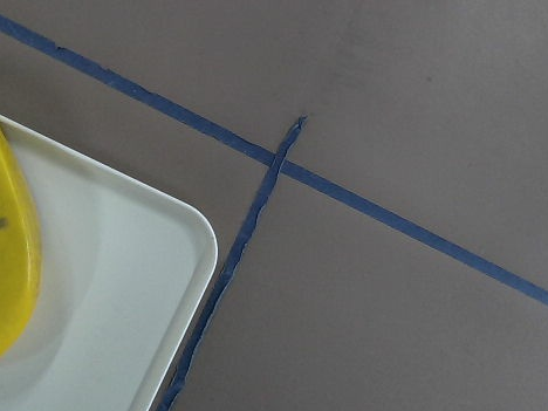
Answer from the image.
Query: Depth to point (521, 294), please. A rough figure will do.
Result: 42 cm.
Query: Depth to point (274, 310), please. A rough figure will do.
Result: 38 cm.
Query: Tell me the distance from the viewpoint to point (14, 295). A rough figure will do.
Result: 31 cm.
